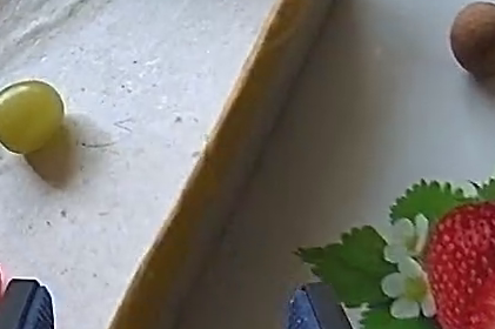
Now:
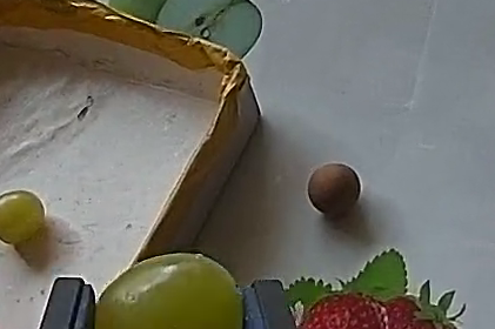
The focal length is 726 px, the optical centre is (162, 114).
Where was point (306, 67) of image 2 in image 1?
out of view
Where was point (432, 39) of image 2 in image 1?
out of view
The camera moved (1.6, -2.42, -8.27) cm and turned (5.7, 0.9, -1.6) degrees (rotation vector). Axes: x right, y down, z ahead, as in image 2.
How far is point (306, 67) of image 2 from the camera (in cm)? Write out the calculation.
In image 1: out of view, so can't triangulate
Estimated depth ≈ 33.3 cm
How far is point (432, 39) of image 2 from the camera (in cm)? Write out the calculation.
In image 1: out of view, so can't triangulate
Estimated depth ≈ 31.3 cm
